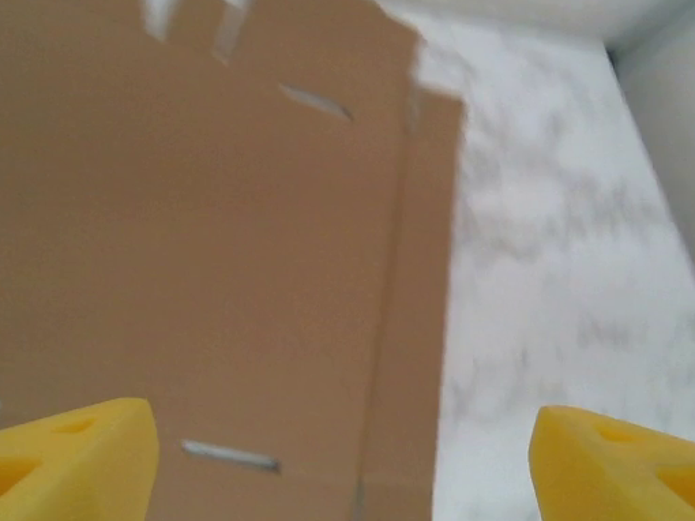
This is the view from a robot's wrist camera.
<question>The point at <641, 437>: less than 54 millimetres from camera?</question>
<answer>No.</answer>
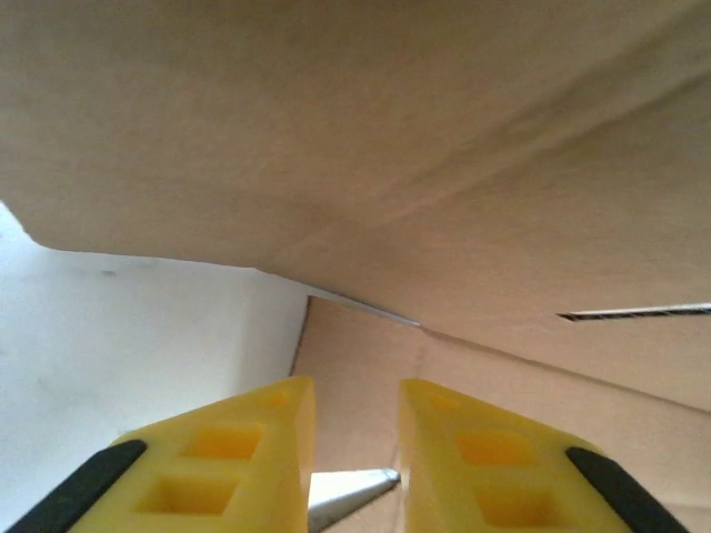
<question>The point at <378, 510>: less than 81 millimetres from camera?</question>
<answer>No.</answer>
